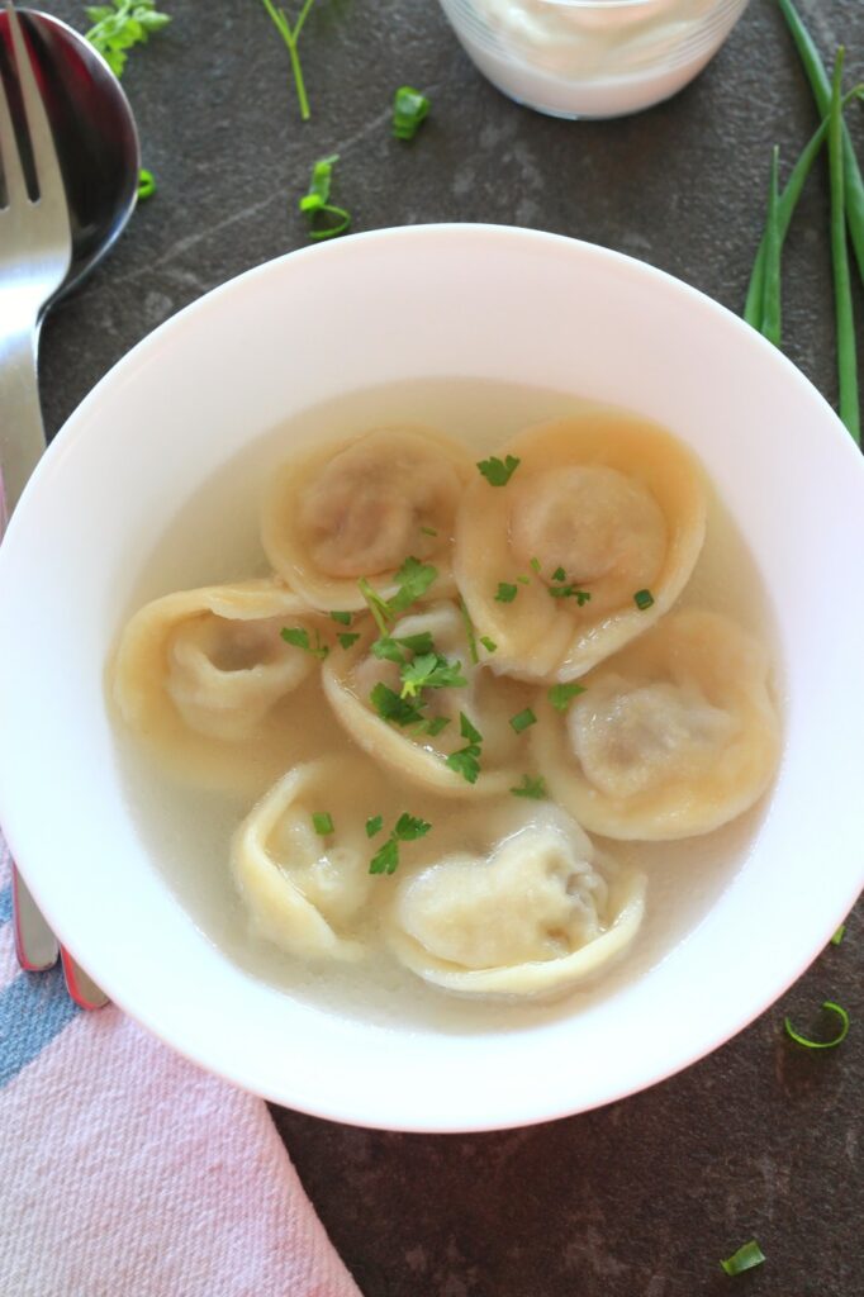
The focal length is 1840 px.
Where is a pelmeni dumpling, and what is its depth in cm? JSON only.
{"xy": [579, 541], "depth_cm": 33.0}
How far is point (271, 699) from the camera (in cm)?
33.4
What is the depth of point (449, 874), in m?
0.32
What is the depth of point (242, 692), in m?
0.33
